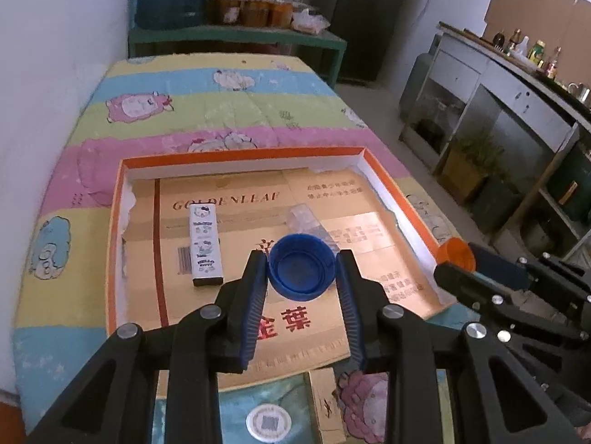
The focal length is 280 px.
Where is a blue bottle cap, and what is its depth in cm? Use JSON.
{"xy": [302, 266], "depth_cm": 12.2}
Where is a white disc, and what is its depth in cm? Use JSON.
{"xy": [268, 422], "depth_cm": 13.3}
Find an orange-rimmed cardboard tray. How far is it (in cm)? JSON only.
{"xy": [233, 157], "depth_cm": 30.0}
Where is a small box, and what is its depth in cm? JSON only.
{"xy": [327, 406], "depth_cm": 14.5}
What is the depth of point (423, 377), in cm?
4.7
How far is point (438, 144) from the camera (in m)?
1.411
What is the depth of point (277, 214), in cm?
27.8
